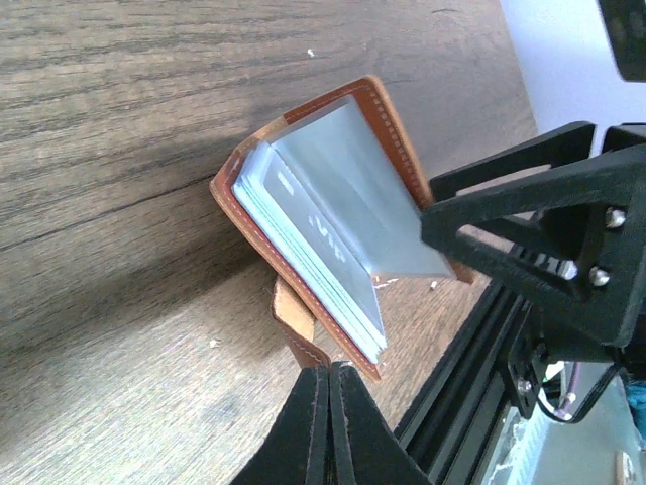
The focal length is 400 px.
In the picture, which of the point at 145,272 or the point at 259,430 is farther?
the point at 259,430

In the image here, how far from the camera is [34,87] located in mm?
133

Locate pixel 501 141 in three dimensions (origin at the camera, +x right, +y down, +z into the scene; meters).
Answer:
(0.199, -0.119, 0.450)

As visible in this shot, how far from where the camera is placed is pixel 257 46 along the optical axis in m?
0.207

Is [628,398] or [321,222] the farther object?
[628,398]

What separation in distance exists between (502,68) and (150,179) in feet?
1.594

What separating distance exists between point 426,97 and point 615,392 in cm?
61.9

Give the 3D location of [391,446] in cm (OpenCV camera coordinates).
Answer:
(0.9, 3.0, 5.8)

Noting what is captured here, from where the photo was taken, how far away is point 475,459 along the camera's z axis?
0.299 metres

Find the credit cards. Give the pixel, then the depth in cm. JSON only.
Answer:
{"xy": [308, 276], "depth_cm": 14.4}

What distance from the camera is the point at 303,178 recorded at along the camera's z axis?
6.57 inches

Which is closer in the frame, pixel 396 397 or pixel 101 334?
pixel 101 334

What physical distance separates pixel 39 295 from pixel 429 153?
28.0 cm

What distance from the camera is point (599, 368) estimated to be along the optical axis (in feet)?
1.727

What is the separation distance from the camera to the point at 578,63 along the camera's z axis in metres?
0.548

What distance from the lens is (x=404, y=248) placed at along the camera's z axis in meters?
0.187

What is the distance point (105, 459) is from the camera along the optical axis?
0.429 feet

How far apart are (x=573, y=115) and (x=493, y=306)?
0.385 metres
